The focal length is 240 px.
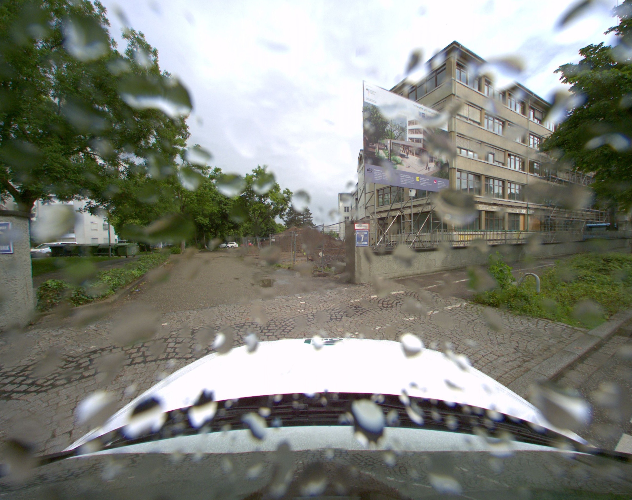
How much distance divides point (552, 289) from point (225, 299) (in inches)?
316

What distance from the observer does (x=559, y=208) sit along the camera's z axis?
39.3 meters

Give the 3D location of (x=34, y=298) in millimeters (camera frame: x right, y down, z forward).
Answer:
(-5104, 871, 4220)

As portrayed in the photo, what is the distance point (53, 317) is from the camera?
4.35 m

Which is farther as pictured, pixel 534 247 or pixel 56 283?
pixel 534 247

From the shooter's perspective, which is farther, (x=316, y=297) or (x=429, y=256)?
(x=429, y=256)

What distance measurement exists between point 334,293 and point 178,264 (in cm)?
1329

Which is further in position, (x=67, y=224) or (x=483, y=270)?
(x=67, y=224)

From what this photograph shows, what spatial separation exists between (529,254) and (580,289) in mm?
10491

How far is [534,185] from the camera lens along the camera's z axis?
34.9m

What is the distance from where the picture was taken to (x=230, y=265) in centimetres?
1495

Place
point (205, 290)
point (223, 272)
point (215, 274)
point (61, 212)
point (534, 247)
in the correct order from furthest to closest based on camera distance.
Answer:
1. point (61, 212)
2. point (534, 247)
3. point (223, 272)
4. point (215, 274)
5. point (205, 290)

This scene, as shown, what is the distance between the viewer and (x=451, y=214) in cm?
2541

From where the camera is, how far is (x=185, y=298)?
5.85m

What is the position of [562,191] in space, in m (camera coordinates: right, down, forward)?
(36.91, -8.55, 36.05)

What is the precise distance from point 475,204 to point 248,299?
96.6 feet

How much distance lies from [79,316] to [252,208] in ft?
88.6

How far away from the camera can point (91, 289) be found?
5038 millimetres

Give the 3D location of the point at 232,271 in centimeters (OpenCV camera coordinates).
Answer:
(-410, 107, 1107)

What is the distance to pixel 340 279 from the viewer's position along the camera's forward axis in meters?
8.10

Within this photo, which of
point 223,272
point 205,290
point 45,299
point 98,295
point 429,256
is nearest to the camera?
point 45,299

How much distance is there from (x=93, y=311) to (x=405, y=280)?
7938 mm

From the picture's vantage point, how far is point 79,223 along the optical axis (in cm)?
4451
